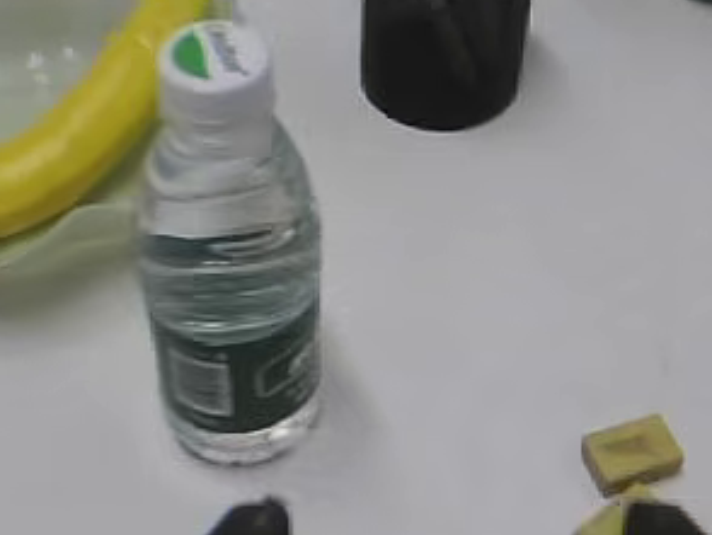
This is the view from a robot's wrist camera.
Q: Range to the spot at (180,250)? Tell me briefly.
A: About 35.6 centimeters.
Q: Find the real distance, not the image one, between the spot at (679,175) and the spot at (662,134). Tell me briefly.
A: Close to 2.8 centimeters.
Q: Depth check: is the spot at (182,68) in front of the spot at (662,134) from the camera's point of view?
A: yes
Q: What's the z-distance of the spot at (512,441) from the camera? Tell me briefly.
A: About 44.4 centimeters.
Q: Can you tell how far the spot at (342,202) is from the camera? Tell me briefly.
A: Somewhere near 52.8 centimeters.
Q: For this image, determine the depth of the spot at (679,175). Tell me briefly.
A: It's about 54.0 centimeters away.
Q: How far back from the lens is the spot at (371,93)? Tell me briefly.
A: Somewhere near 56.9 centimeters.
